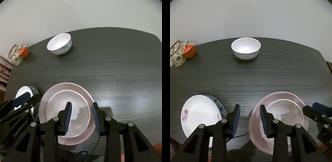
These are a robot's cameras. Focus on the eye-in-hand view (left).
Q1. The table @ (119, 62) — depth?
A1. ~9.5 inches

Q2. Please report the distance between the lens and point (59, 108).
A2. ~6.7 inches

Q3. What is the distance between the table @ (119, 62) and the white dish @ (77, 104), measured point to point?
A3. ~7.9 inches

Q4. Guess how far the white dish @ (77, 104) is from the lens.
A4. ~6.5 inches

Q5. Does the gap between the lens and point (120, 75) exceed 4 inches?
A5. yes

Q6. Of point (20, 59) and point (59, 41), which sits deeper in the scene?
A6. point (20, 59)

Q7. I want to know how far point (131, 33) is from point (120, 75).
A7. ~11.5 inches

